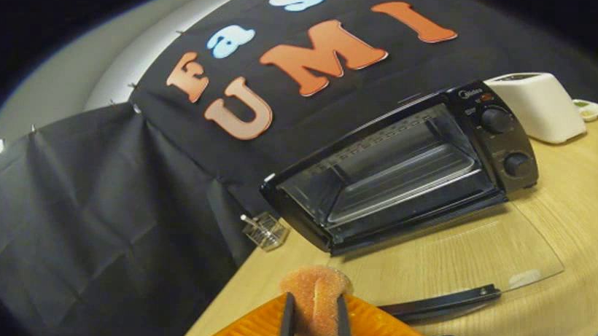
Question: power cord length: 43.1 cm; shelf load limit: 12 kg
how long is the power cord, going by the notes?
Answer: the power cord is 43.1 cm long.

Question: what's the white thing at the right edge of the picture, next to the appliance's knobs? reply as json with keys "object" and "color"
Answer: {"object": "boxy item with rounded edges, exact type unclear", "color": "white"}

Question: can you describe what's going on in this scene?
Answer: a small black toaster oven sits on a light wooden table with its glass door open. a gripper in the foreground is by a bread-like item over something orange, and there's a white object to the right of the oven. behind it all is a black cloth backdrop with big orange and blue letters on it.

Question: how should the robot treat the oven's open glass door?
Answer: gently, without pressing down on it

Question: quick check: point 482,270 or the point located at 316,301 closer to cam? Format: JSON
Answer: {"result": "point located at 316,301"}

